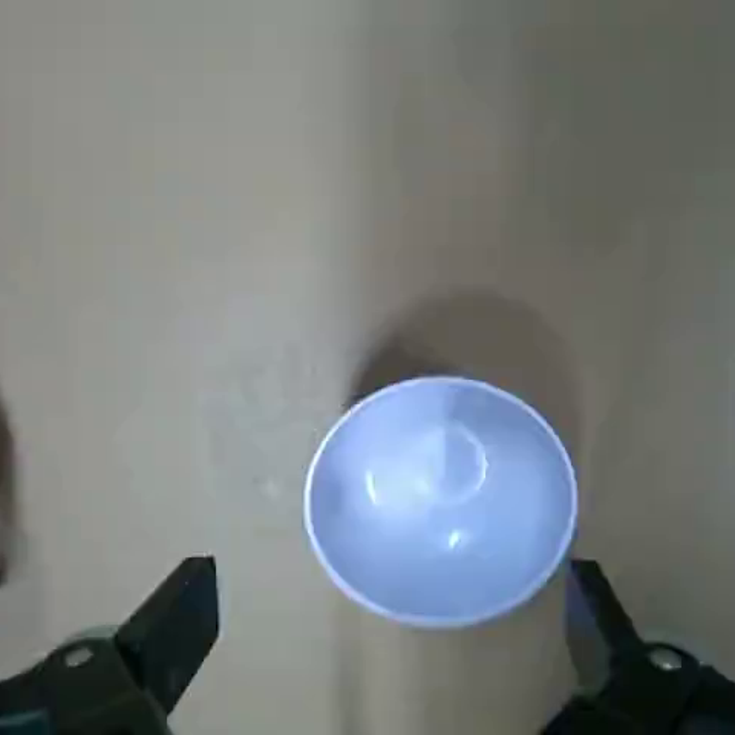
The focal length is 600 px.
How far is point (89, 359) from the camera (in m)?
0.331
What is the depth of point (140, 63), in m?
0.293
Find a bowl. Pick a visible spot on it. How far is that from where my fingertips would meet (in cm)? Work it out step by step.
Where the fingertips would meet: at (395, 568), depth ≈ 15.6 cm
Bowl: at (443, 483), depth ≈ 33.9 cm
Ahead = object depth − fingertip depth = 33.9 − 15.6 = 18.3 cm
Right of the fingertips ≈ 1.8 cm
Down from the fingertips ≈ 1.0 cm
Total distance = √(ahead² + right² + down²) = √(18.3² + 1.8² + 1.0²) = 18.4 cm
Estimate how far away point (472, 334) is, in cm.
32.9
